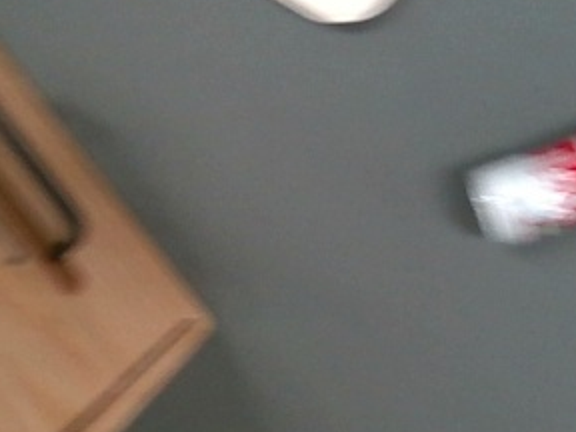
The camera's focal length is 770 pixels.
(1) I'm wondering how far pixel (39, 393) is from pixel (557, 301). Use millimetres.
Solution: About 354 millimetres, straight-line.
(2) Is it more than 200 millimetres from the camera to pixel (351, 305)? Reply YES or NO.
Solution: YES.
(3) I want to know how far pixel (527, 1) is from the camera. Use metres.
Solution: Around 0.503 metres.
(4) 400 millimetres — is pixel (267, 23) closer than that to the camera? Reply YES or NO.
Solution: NO.
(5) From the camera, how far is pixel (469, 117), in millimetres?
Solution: Its depth is about 524 millimetres.
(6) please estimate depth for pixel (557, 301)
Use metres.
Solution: Estimated at 0.540 metres.
